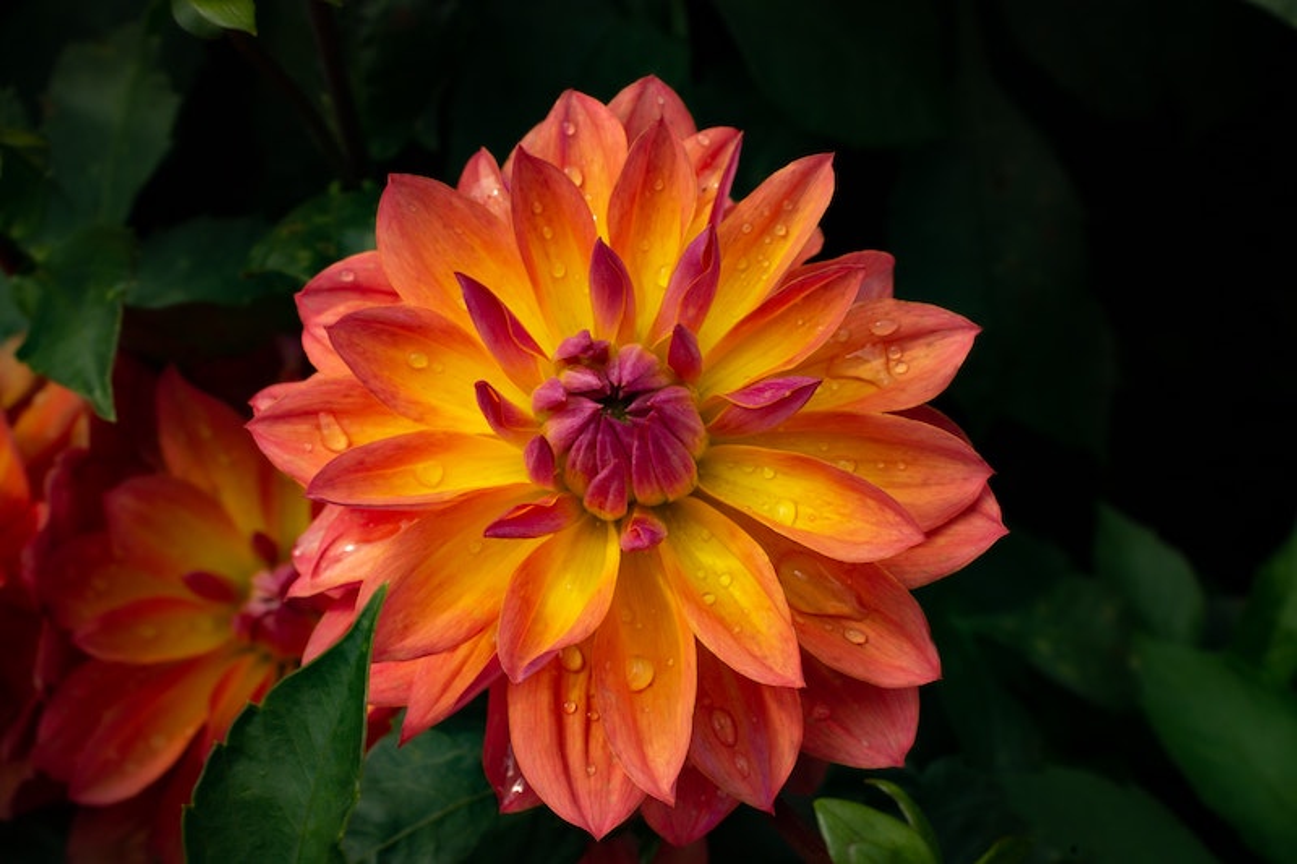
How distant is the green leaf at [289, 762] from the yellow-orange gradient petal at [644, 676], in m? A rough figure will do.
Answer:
About 0.05 m.
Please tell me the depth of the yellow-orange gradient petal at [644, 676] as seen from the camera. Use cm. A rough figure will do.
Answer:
The yellow-orange gradient petal at [644, 676] sits about 29 cm away.
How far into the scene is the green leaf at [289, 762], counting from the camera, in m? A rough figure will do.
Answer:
Close to 0.28 m.
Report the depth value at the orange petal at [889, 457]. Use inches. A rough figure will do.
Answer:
The orange petal at [889, 457] sits about 12 in away.
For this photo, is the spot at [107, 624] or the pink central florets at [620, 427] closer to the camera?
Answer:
Going with the pink central florets at [620, 427].
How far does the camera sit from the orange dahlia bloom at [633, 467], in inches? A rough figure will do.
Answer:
Around 12 in.
